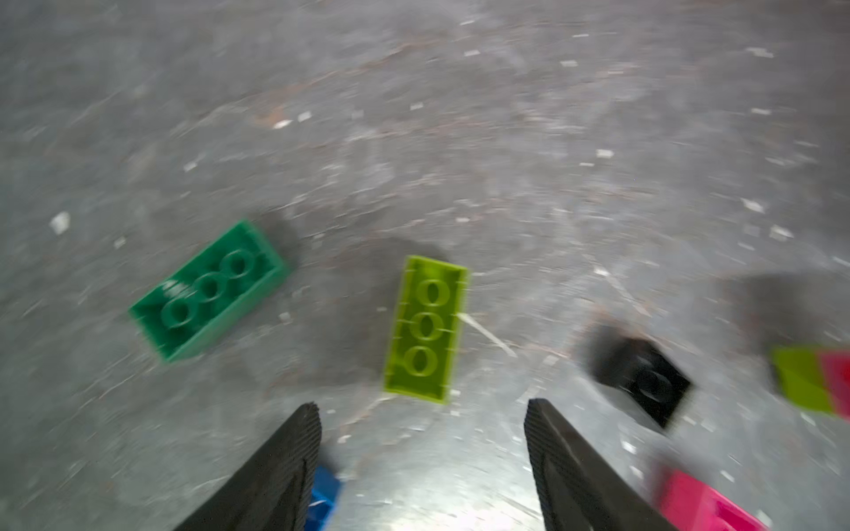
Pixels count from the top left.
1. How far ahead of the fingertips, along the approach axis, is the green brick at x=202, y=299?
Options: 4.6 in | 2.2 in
2.2 in
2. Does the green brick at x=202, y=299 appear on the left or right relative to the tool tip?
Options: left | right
left
